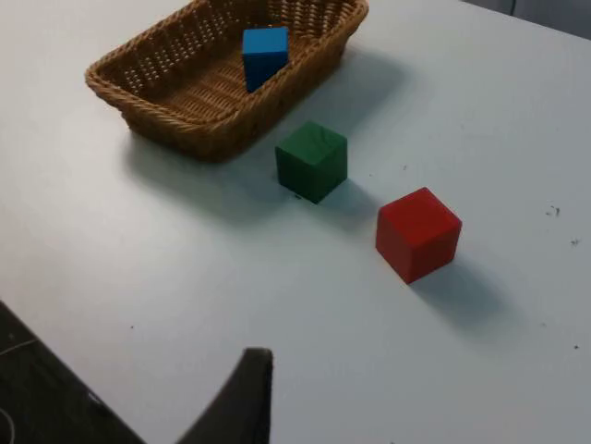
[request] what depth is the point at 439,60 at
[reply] approximately 68.7 cm
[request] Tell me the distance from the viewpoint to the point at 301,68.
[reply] approximately 58.2 cm
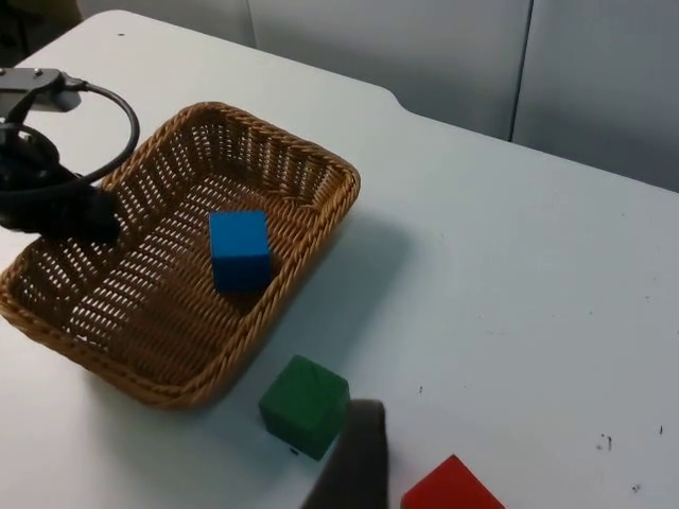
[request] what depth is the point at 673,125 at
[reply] approximately 67.4 cm
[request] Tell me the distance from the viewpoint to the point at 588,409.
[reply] approximately 50.9 cm
